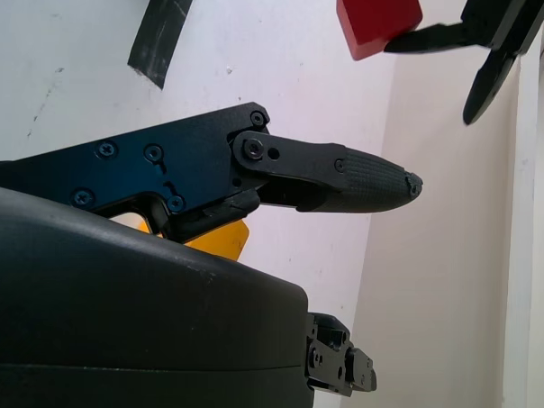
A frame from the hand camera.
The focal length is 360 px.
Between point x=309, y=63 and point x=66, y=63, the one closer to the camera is point x=66, y=63.
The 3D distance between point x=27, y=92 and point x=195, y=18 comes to 131 mm.
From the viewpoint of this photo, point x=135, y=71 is 213 mm away.
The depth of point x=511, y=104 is 725 mm.
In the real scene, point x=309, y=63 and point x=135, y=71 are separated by 246 mm, point to point.
